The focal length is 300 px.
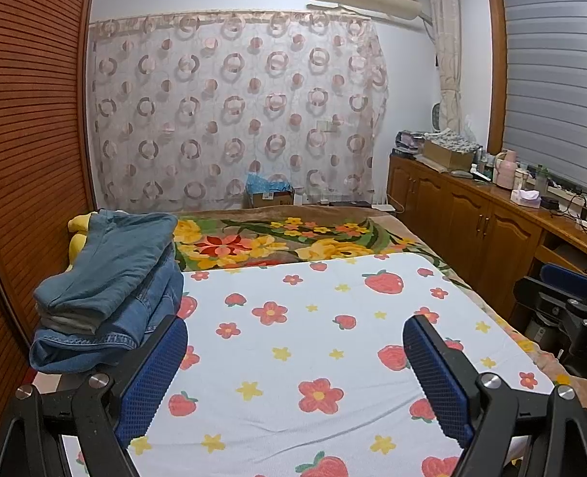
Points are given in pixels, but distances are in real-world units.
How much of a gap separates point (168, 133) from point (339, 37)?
1494 millimetres

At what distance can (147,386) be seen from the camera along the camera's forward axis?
7.5 cm

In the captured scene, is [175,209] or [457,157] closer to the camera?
[457,157]

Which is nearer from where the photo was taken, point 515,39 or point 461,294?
point 461,294

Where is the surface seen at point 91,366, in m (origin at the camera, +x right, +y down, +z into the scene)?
(-0.216, 0.136, 0.245)

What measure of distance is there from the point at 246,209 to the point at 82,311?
1.37 m

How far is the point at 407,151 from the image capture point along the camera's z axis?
215.9 cm

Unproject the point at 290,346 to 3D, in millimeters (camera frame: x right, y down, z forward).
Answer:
(-4, 148, 394)

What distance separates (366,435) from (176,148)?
2228 millimetres

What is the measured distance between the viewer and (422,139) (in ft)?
6.62

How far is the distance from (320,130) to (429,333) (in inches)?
90.21

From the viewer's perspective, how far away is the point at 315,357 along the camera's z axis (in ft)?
1.23

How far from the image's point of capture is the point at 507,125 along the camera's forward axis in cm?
159.4

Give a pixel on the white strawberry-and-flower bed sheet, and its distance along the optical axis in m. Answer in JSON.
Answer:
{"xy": [302, 351], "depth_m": 0.384}

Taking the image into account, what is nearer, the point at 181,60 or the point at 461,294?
the point at 461,294

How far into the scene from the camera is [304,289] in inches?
20.53

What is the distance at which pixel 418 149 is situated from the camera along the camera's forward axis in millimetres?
2062

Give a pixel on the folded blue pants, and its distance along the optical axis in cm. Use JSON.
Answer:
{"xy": [109, 264], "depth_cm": 33.0}

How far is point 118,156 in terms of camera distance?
1.99 metres
